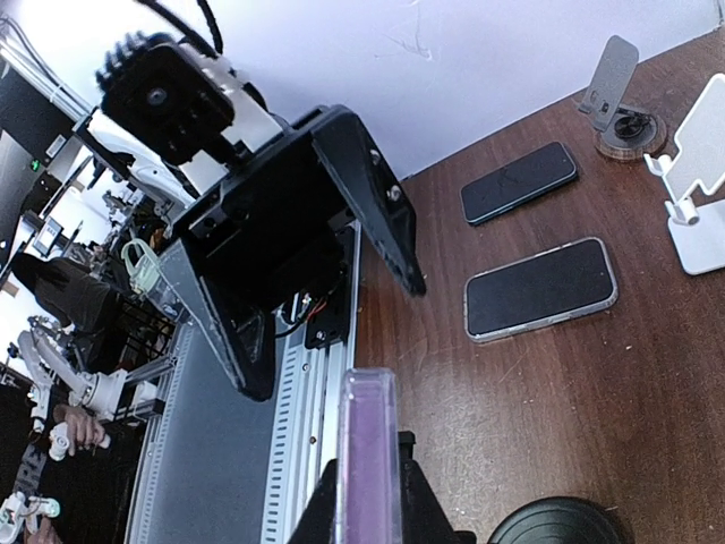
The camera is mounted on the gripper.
Camera distance of the spot at pixel column 331, row 147? Answer in m. Tell me briefly. Roughly 0.146 m.
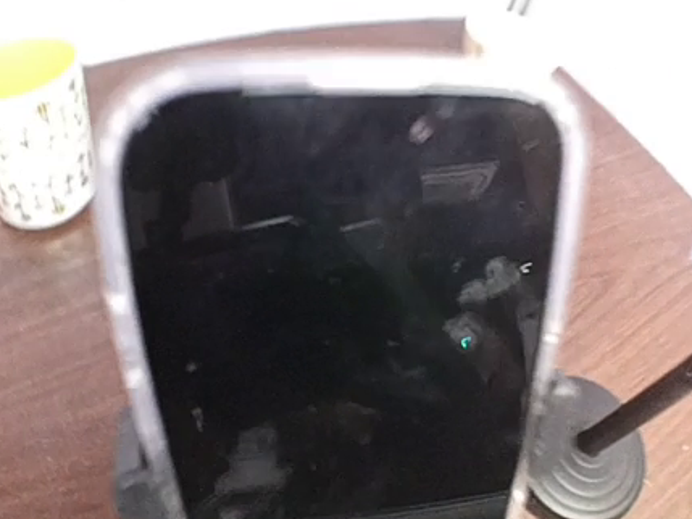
Camera distance of the spot at pixel column 205, row 199? Answer in m. Tell me briefly. Roughly 0.072 m.
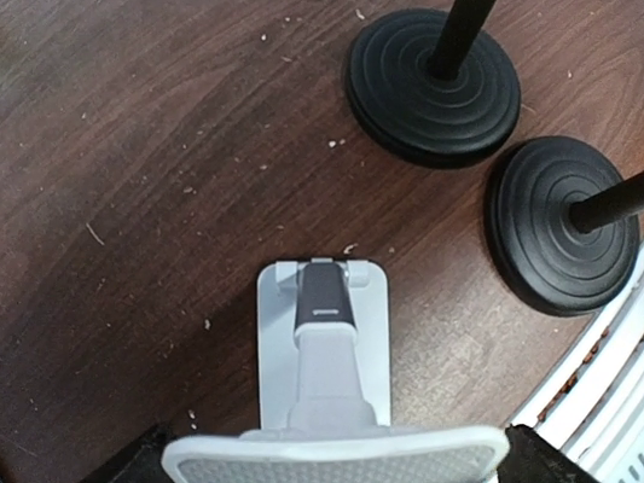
Camera distance of the spot at pixel column 232, row 87? Answer in m. Tell me briefly. Roughly 0.234 m.
